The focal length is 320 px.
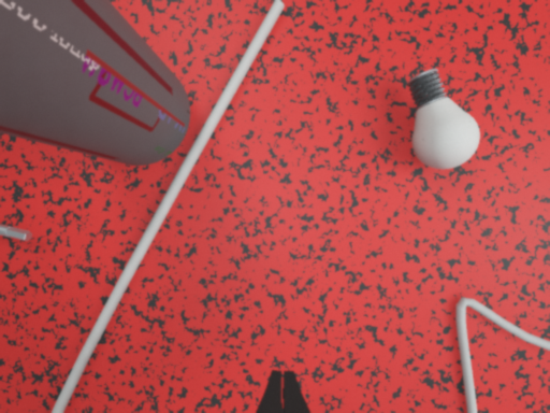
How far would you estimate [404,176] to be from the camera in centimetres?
15.8

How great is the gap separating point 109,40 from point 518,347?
21.3 cm

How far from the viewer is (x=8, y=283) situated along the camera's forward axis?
168 mm

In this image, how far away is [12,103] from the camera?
2.85 inches

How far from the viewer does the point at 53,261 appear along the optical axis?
6.56 inches

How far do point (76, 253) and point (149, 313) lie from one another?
5.0cm

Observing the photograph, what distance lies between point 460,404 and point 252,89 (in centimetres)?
18.9

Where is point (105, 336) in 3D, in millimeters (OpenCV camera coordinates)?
(-89, 68, 166)

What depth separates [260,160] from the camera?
0.529 ft

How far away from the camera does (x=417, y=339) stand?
158mm

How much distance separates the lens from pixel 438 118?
0.440ft

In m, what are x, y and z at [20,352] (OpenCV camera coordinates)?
(-0.135, 0.077, 0.168)

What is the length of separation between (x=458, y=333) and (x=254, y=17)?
18.7 centimetres

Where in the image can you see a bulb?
[440,125]

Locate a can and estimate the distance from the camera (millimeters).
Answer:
[87,83], 84 millimeters

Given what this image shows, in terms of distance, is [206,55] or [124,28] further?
[206,55]

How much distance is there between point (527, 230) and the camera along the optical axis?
0.508ft
